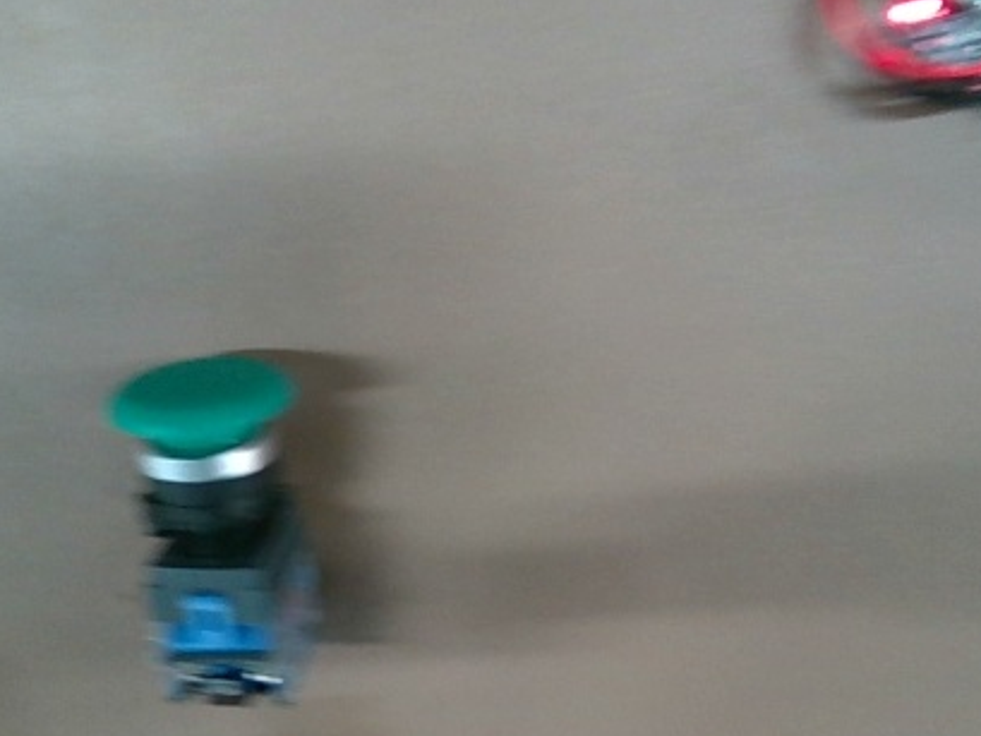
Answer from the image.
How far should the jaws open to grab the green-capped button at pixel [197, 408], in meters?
0.039m.

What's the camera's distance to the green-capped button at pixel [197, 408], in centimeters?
19.9cm.

